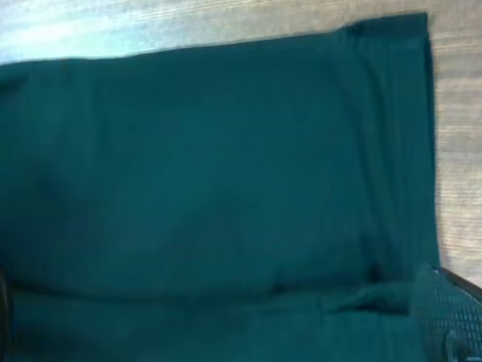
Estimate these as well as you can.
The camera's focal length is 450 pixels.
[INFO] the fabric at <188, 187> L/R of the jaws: Left.
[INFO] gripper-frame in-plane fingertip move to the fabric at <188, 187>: Left: 2.3cm, then down: 8.5cm.
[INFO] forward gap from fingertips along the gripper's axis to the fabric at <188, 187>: 17.1cm.
